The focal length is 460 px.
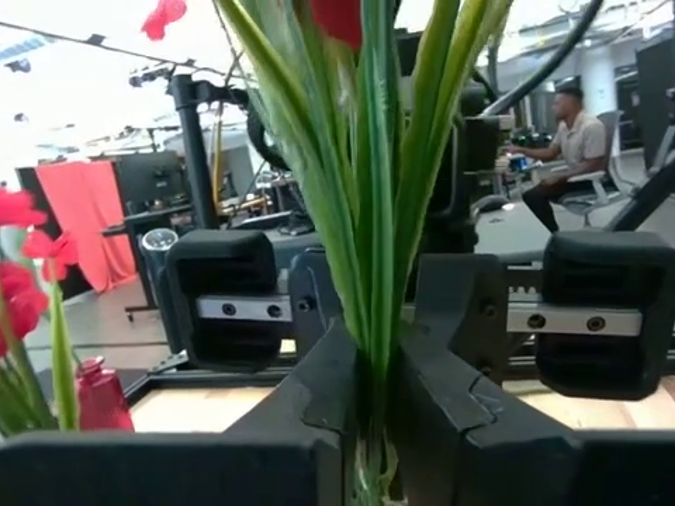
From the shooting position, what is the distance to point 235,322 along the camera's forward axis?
197mm

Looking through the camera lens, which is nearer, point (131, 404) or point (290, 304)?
point (290, 304)

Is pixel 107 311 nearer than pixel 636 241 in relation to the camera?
No

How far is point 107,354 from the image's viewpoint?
3.457 metres

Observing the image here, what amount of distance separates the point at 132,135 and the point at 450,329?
221.50 inches

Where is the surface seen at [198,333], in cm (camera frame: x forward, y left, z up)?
(19.7, 6.0, -3.5)

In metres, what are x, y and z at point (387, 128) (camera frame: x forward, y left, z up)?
(0.088, -0.010, 0.024)

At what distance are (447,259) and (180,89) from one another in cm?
100.6

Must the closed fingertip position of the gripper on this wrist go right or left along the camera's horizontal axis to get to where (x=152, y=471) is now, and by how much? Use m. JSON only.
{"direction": "left", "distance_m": 0.023}

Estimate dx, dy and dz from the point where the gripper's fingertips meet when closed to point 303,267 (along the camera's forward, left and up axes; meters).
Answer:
(0.056, 0.021, 0.015)

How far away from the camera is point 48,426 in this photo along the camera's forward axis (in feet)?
0.679

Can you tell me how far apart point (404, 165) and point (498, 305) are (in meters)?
0.084

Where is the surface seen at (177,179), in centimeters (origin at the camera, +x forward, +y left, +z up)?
(429.7, 151.5, 70.0)

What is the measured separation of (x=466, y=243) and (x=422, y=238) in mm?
18

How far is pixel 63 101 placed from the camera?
487.3 centimetres

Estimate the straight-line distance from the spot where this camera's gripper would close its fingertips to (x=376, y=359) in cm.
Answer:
1.8

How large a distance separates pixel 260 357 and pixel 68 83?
19.051 feet

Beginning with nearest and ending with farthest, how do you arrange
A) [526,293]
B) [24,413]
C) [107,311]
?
1. [526,293]
2. [24,413]
3. [107,311]

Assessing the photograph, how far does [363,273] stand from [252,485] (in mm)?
59

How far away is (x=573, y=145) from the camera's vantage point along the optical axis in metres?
3.519

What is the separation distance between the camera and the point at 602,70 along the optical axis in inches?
138.98

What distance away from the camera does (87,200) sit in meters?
5.032

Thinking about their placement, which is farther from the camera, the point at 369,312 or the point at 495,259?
the point at 495,259

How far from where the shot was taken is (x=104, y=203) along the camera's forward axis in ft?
16.552

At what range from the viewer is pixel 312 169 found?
92 mm

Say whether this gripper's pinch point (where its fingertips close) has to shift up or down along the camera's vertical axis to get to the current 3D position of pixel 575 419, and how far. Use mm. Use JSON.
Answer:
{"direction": "down", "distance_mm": 143}

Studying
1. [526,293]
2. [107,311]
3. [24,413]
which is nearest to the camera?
[526,293]
